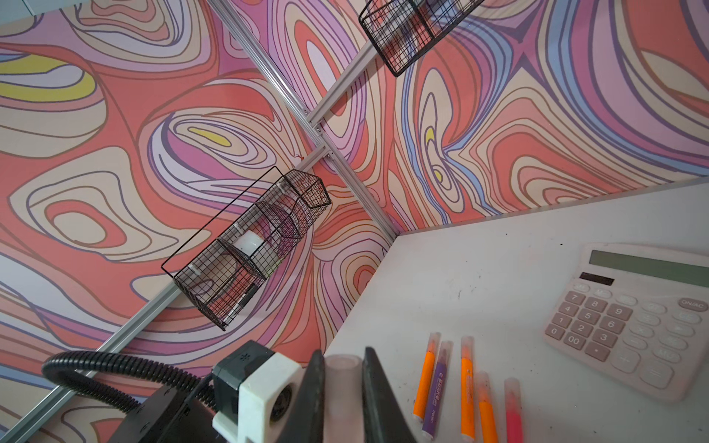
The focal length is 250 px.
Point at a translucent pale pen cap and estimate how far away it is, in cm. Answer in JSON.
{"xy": [342, 383], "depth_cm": 7.4}
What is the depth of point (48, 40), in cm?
51.2
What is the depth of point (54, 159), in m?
0.492
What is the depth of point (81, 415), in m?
0.460
